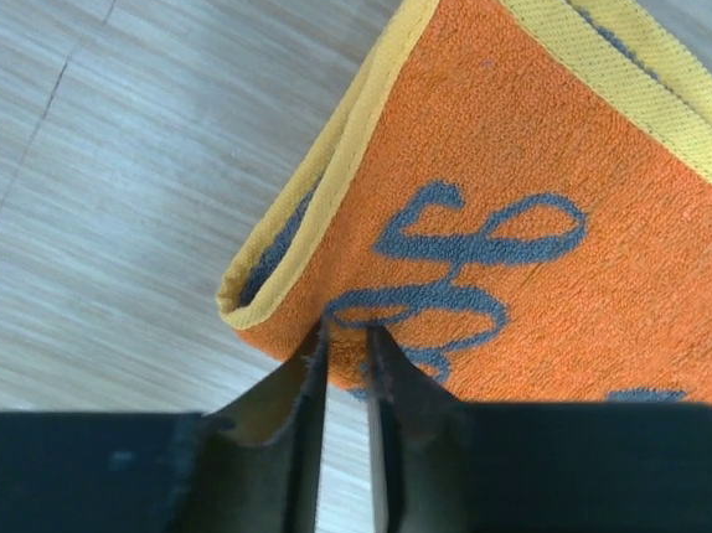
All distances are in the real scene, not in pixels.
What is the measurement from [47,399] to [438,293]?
13.8 cm

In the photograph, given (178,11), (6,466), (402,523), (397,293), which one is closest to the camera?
(6,466)

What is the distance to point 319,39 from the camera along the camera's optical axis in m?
0.122

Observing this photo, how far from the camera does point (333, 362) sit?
0.153 m

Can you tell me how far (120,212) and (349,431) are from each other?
0.338ft

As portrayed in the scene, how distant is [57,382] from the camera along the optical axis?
0.163 meters

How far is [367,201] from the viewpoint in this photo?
0.435ft

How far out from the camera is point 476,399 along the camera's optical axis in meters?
0.157

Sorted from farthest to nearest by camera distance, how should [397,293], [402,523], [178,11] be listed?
[397,293] > [178,11] > [402,523]

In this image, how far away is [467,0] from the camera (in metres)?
0.115

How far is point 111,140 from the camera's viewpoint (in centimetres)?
13.2

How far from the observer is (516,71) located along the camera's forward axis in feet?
0.394

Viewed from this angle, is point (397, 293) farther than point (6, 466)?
Yes

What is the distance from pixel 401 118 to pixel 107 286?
0.101 meters

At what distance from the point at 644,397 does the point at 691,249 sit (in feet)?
0.168

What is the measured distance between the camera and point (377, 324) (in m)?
0.147

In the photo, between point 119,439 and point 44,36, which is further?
point 44,36

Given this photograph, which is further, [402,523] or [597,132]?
[597,132]

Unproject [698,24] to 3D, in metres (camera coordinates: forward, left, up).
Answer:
(0.120, -0.085, 0.060)

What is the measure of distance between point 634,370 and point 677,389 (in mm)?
17

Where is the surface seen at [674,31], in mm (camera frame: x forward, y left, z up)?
(121, -79, 59)

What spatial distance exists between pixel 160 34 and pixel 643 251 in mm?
142

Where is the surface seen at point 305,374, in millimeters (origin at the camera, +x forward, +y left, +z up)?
(101, 10, -23)
